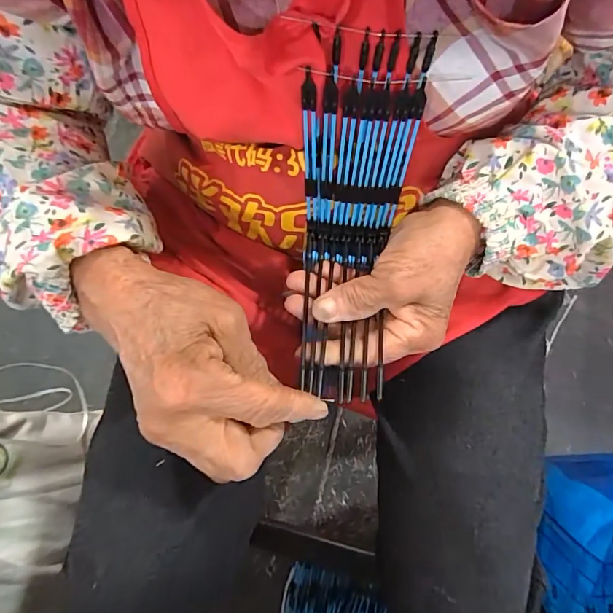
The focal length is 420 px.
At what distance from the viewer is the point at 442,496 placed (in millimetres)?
292

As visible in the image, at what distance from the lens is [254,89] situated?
219mm

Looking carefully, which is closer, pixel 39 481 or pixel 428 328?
pixel 428 328

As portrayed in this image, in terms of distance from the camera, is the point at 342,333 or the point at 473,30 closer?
the point at 473,30

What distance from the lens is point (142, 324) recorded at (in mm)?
214

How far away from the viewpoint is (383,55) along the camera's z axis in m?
0.205

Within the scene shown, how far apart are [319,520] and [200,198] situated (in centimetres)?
72.8

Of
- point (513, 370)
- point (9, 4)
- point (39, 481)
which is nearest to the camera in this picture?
point (9, 4)

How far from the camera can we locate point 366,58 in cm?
20.7

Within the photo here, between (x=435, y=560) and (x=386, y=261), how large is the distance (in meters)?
0.198

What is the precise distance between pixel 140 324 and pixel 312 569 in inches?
28.12

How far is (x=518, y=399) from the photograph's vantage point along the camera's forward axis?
0.295 metres

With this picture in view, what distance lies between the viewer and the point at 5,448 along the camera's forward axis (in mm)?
517

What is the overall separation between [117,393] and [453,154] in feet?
0.978

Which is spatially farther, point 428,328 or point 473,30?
point 428,328

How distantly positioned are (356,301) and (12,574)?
53.1 cm

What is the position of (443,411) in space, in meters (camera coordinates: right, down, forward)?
(0.100, 0.075, 0.304)

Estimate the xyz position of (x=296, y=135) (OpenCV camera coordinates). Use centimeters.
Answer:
(-0.5, -10.1, 24.3)

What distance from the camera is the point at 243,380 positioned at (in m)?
0.208

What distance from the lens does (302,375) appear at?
0.820 feet

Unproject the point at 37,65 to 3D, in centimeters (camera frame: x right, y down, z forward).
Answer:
(-15.8, -14.4, 25.7)

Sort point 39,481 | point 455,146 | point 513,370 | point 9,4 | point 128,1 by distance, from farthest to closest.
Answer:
point 39,481 → point 513,370 → point 455,146 → point 9,4 → point 128,1

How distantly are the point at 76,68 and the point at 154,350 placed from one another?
0.642 ft
